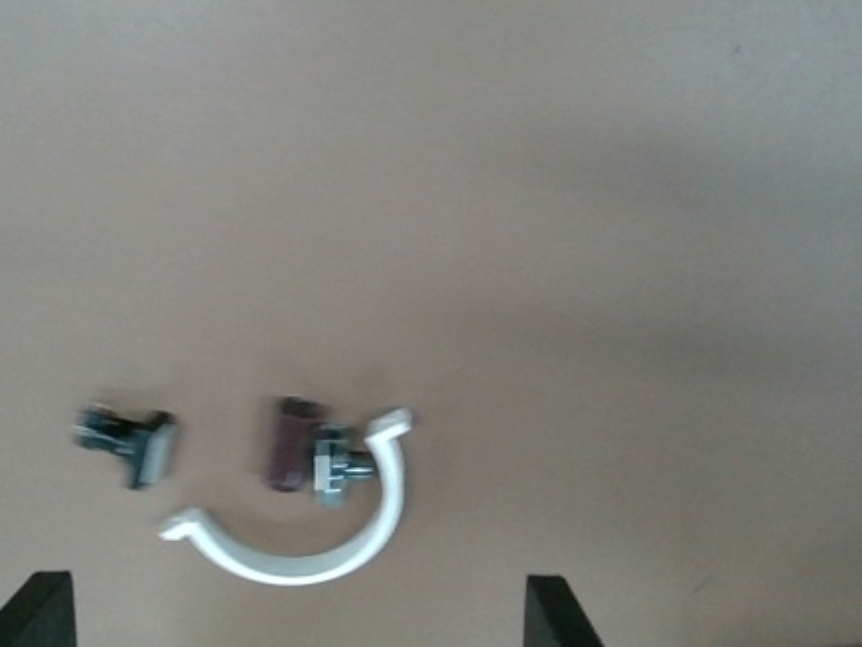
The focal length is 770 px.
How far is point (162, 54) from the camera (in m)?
0.465
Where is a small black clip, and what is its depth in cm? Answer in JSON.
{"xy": [135, 440], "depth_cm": 53.1}
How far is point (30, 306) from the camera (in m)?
0.525
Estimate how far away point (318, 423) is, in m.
0.539
